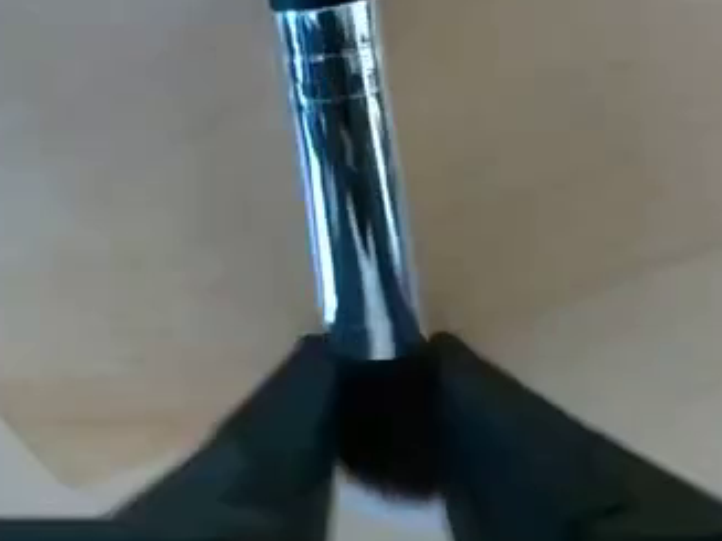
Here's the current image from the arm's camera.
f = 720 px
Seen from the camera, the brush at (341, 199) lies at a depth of 8 centimetres.
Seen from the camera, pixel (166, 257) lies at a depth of 10 centimetres.
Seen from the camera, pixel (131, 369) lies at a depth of 11 centimetres.
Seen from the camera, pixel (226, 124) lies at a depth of 9 centimetres.
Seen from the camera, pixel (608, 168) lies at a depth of 9 centimetres.
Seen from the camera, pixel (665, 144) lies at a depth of 9 centimetres.
